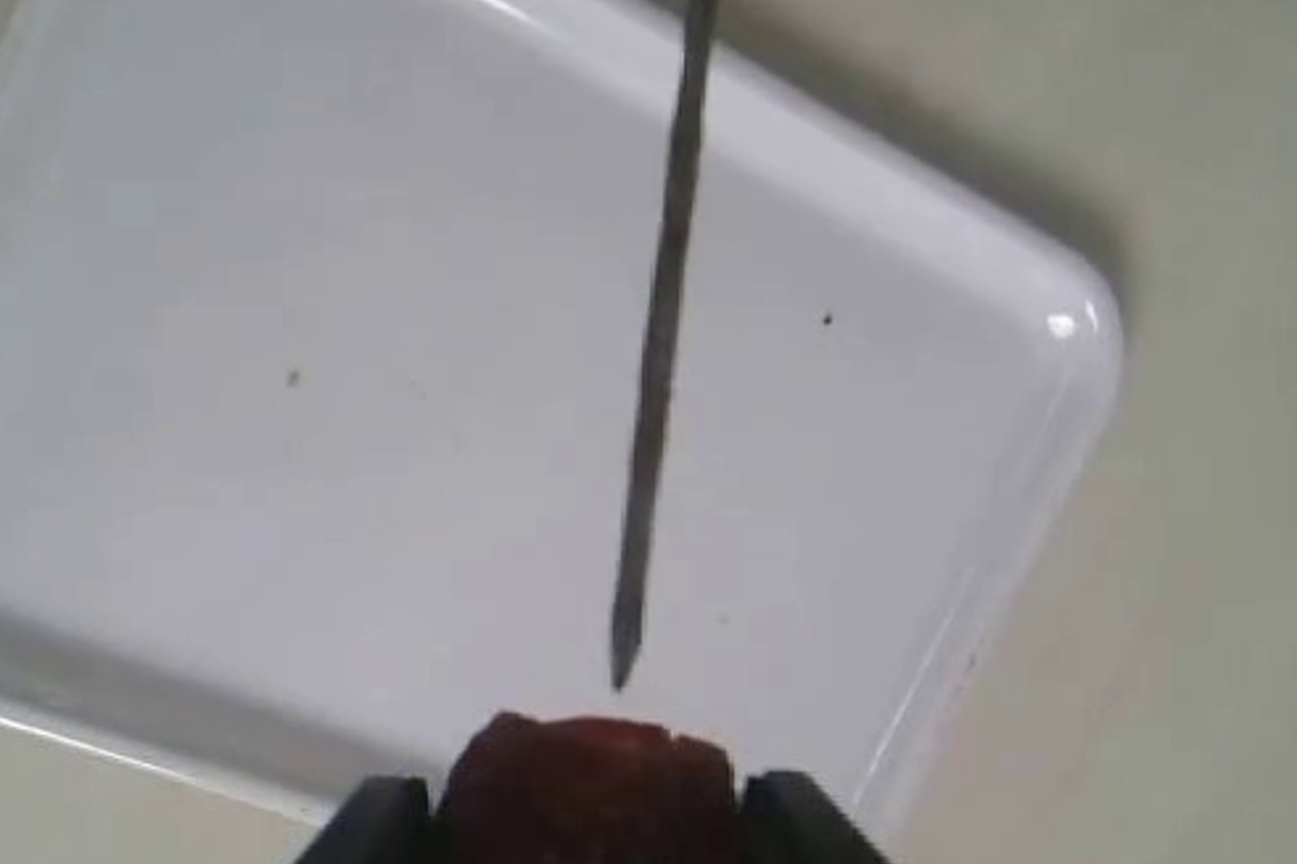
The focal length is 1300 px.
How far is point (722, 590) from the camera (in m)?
0.322
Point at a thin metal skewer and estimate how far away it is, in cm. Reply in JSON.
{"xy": [640, 505], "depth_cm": 31.2}
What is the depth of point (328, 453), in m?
0.291
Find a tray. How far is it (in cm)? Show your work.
Location: (223, 487)
Opposite edges: (312, 814), (647, 6)
Size in the image = √((647 - 312)² + (814 - 6)²) = 875 px
Actual size ≈ 19.6 cm
Distance from the camera = focal length × actual size / size in the image = 1300 × 19.6 / 875 = 29.1 cm
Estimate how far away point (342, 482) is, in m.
0.293
